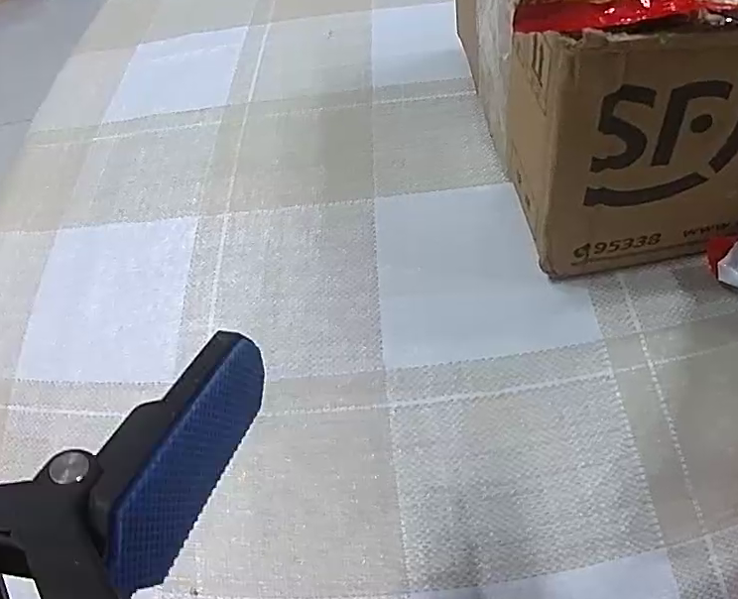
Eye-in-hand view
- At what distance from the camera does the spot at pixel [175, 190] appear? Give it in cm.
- I'd say 32.4cm.
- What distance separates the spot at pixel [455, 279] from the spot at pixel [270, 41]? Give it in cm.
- Roughly 23.9cm.
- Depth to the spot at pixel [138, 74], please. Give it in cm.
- Roughly 39.5cm from the viewpoint.
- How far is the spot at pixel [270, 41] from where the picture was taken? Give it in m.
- The camera is 0.397m from the spot at pixel [270, 41].
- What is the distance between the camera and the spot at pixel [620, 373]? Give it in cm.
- The depth is 23.5cm.
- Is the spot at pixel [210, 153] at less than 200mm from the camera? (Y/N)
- N.
